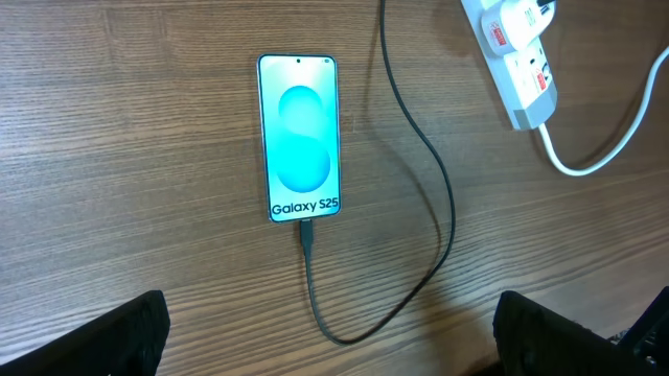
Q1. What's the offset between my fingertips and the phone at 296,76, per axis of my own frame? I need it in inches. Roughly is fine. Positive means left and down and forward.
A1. (1, -1, 9)

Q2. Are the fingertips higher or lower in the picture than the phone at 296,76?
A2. lower

